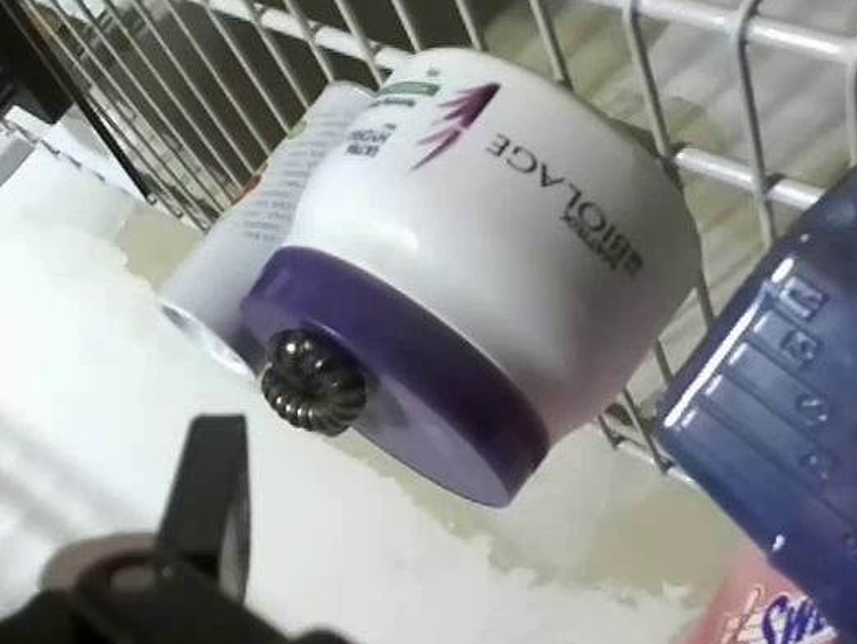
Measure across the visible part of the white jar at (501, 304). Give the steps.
Real size: about 9.6 cm
Endpoints: (315, 176), (621, 387)
Apparent size = sqrt((621 - 315)^2 + (387 - 176)^2) = 372 px
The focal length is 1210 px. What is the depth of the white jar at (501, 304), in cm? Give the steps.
Depth = focal length * real size / apparent size = 1210 * 9.6 / 372 = 31.2 cm
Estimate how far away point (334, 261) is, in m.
0.298
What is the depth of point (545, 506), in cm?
57.2
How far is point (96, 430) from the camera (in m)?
0.699
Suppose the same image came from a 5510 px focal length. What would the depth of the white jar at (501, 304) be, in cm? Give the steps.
Depth = focal length * real size / apparent size = 5510 * 9.6 / 372 = 142.2 cm
